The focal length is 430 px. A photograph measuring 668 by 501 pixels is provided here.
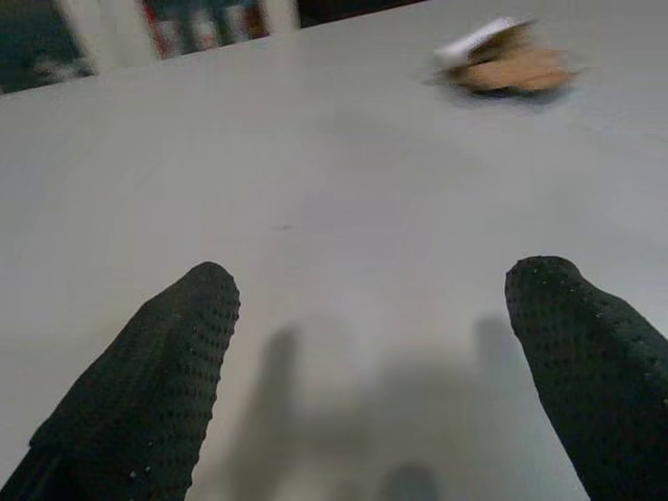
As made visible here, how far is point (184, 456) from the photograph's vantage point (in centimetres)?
7.0

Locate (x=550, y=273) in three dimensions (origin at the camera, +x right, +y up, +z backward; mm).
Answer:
(44, -5, -87)

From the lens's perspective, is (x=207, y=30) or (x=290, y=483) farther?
(x=207, y=30)

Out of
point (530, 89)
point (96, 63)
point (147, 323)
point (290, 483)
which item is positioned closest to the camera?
point (147, 323)

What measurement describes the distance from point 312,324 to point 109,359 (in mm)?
99

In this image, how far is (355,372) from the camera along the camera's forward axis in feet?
0.464

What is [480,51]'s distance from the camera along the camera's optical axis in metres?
0.337

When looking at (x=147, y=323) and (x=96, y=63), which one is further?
(x=96, y=63)

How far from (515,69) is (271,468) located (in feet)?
1.034

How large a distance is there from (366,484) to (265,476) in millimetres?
29

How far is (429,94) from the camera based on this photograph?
32.8 cm

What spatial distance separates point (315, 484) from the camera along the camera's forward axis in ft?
0.383

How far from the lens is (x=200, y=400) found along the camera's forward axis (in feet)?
0.253

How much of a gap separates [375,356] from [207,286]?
0.249 ft

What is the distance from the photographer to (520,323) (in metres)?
0.097

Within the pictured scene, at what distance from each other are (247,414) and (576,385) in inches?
3.84

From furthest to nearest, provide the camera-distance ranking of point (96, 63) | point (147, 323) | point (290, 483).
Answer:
point (96, 63) > point (290, 483) > point (147, 323)

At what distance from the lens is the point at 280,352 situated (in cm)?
15.1

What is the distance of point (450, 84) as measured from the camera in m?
0.338

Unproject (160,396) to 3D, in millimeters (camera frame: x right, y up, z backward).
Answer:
(-27, -22, -63)

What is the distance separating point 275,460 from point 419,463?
0.042 m

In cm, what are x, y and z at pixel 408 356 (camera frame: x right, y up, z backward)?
(2.4, -3.6, -14.3)
